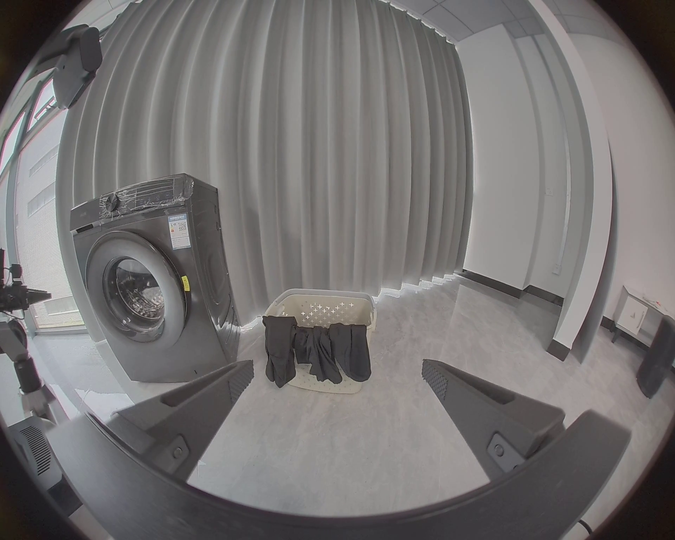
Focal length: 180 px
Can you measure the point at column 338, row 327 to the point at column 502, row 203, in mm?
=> Approximately 1949mm.
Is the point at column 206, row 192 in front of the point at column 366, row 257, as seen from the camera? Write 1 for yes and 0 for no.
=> 1
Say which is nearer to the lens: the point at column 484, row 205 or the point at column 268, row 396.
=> The point at column 268, row 396.
